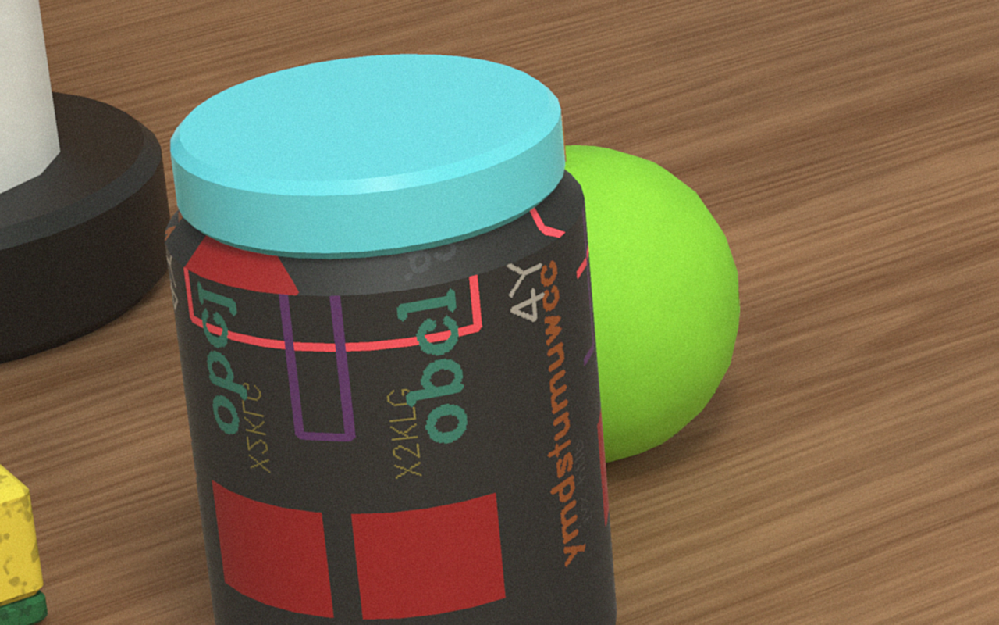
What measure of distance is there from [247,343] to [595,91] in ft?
1.260

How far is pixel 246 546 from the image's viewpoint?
624mm

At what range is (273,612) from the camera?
625 mm

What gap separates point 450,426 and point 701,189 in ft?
0.984

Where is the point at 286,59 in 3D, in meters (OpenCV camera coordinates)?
(-0.066, -0.078, 1.025)

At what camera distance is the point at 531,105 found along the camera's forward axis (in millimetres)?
617

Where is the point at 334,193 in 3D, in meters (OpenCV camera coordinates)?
(-0.029, -0.021, 0.588)

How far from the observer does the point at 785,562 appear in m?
0.688

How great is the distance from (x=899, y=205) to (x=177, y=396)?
0.666 ft

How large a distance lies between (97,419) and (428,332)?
0.207 metres

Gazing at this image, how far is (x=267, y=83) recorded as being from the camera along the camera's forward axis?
0.642m

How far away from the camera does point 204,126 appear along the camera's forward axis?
0.622m

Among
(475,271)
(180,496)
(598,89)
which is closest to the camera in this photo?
(475,271)

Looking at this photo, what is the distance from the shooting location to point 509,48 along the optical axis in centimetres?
101.6

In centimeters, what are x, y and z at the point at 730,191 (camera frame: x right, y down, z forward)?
(6.2, -3.2, 88.8)

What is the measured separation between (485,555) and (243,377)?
0.056 m

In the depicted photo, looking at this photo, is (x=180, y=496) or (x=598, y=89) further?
(x=598, y=89)

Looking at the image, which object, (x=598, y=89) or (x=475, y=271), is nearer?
(x=475, y=271)

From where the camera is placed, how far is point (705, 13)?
1.032m

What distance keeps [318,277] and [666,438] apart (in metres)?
0.155

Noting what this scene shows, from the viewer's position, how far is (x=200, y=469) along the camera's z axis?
63.3 cm

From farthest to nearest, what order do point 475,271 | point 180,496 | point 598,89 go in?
point 598,89 > point 180,496 > point 475,271
